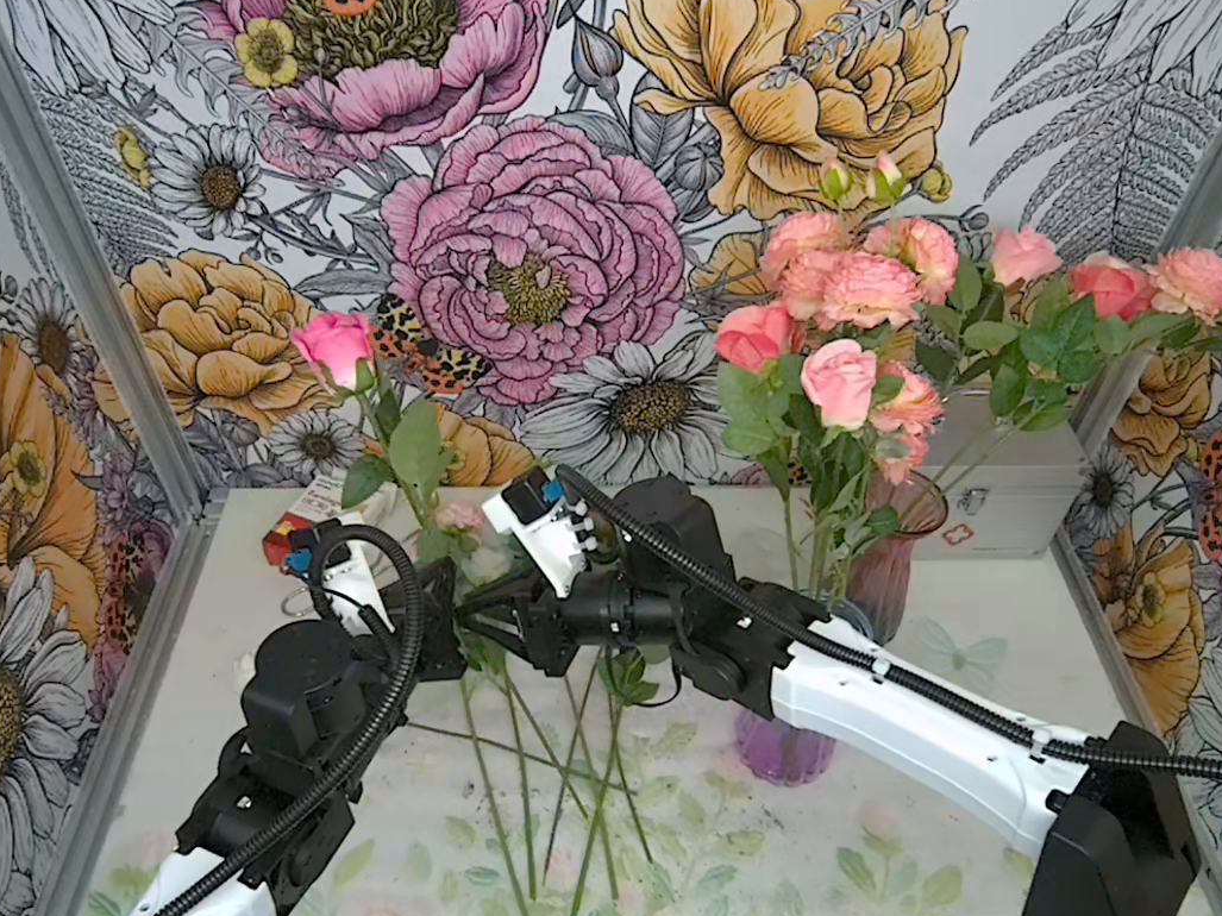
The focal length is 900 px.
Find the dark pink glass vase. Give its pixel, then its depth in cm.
(882, 565), 98.2 cm
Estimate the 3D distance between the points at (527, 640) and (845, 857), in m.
0.44
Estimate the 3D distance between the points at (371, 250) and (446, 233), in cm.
8.8
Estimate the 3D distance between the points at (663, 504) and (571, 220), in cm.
50.7
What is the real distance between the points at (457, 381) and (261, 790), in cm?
68.7
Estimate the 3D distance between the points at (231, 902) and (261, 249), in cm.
75.1
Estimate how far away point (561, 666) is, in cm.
67.4
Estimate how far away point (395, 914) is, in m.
0.87
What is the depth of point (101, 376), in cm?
105.8
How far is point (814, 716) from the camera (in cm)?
57.3
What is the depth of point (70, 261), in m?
0.97
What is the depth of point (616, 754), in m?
0.97
